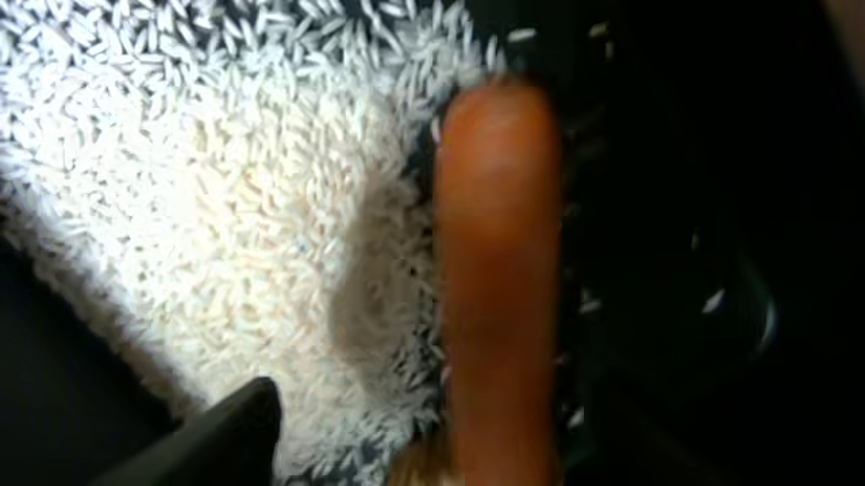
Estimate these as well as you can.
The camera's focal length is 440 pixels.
Operator: Give the up/down error between the gripper's forward axis and the orange carrot located at (493, 282), measured in the wrist camera view. I need it in millimetres. A rough figure will do.
Robot: up 21 millimeters
Operator: Test item: indicate whether the orange carrot located at (493, 282) is located left or right of the gripper.
Robot: right
Operator: Distance from the jaw tips to the orange carrot located at (493, 282) along the approach axis? I need it in millimetres. A rough figure will do.
Robot: roughly 13 millimeters
